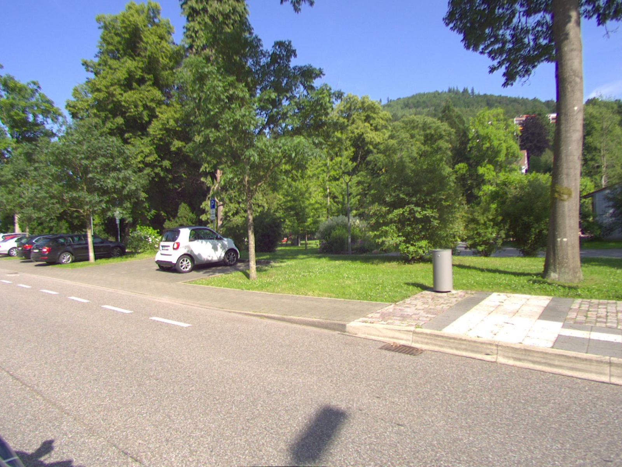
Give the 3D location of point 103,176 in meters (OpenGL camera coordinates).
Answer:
(-9.15, 2.42, -16.54)

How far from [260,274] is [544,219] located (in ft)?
30.0

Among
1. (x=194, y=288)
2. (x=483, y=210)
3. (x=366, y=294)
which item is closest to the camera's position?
(x=366, y=294)

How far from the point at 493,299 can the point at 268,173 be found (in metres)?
6.36

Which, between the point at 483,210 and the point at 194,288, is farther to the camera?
the point at 483,210

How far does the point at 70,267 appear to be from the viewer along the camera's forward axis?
16.7 meters

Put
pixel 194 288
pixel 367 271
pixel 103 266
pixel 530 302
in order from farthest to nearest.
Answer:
pixel 103 266, pixel 367 271, pixel 194 288, pixel 530 302

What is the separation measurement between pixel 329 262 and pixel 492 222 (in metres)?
5.60

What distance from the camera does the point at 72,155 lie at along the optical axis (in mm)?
15774

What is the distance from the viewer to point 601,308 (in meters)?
5.88

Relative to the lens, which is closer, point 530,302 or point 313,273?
point 530,302

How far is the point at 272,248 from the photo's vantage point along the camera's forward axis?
19491 mm

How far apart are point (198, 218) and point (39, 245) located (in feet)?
59.6

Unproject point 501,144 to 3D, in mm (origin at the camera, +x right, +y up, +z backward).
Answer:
(38777, 17576, -81876)

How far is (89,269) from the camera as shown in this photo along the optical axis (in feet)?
52.3

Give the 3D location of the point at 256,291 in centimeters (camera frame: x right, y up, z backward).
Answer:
(-127, -130, -895)

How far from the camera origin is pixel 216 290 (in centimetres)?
932

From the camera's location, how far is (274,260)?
14.8 m

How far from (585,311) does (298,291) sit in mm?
5017

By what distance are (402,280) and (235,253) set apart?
7.38 meters

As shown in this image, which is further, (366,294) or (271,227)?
(271,227)

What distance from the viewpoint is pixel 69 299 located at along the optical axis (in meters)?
8.96

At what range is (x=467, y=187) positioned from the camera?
10643mm
